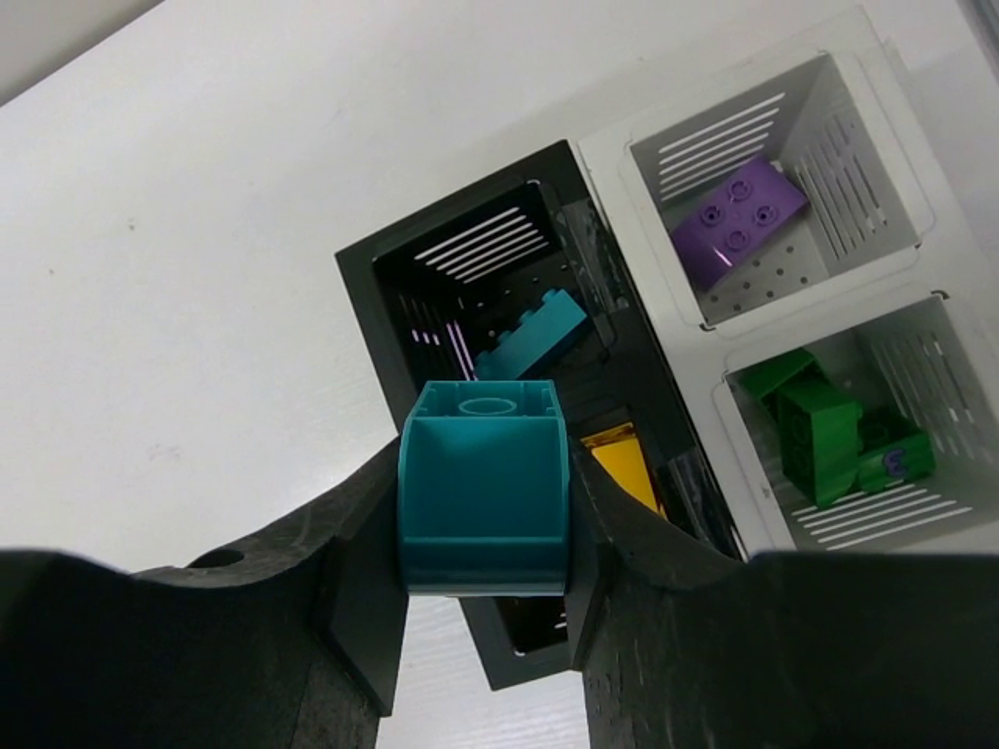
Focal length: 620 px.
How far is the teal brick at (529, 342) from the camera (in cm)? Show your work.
Actual size ~ 2.3 cm
Edge pixels: (517, 329), (547, 363)
Size in pixels = sqrt((547 - 517)**2 + (363 - 329)**2) = 45 px
Depth = focal length * actual size / size in pixels = 620 * 2.3 / 45 = 31.7 cm
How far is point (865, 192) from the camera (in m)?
0.226
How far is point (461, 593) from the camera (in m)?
0.117
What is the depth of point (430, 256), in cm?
27.1
